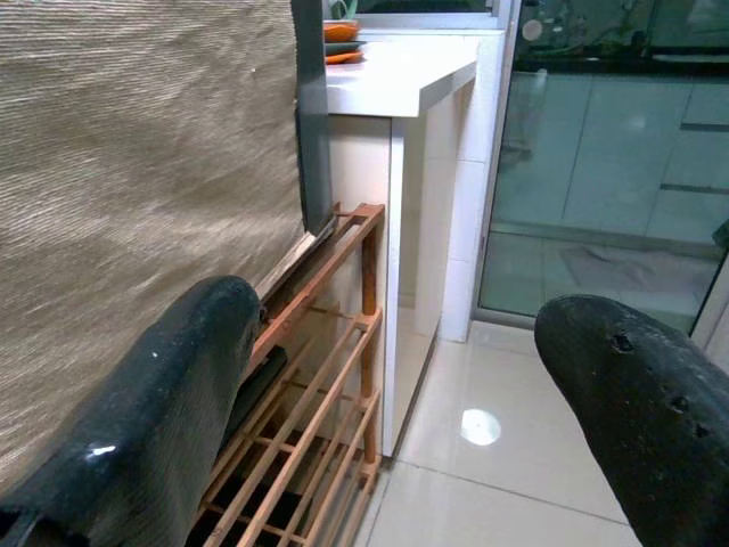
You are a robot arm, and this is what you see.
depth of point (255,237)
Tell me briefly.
The depth is 35.8 cm.
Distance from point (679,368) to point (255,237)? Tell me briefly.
It's about 32.3 cm.
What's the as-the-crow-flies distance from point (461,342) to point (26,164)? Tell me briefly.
roughly 113.4 cm
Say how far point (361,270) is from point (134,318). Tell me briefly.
~44.0 cm
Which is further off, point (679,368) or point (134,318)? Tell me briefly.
Point (134,318).
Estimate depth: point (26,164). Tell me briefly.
Looks like 18.9 cm.
